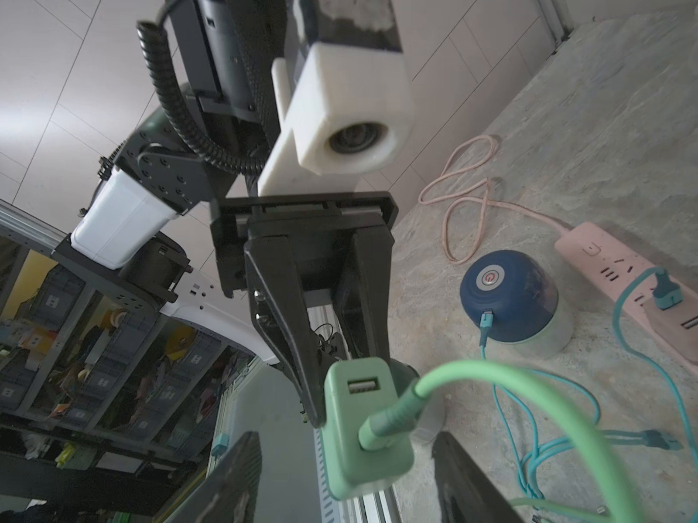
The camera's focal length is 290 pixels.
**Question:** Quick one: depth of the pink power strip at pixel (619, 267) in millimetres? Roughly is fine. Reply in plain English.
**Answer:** From the viewpoint of this photo, the pink power strip at pixel (619, 267) is 309mm away.

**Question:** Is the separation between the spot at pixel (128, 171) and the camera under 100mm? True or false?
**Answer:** False

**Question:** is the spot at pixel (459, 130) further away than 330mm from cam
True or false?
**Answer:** True

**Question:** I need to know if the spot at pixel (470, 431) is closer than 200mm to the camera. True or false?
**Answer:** False

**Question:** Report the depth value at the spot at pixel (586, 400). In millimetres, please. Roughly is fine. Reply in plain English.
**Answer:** Looking through the camera, the spot at pixel (586, 400) is about 294mm away.

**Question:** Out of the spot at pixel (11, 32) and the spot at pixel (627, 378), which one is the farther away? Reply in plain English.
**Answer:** Of the spot at pixel (11, 32) and the spot at pixel (627, 378), the one with the larger depth is the spot at pixel (11, 32).

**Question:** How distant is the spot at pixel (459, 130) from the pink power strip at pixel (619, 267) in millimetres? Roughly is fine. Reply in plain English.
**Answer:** The direct distance between the pink power strip at pixel (619, 267) and the spot at pixel (459, 130) works out to 503mm.

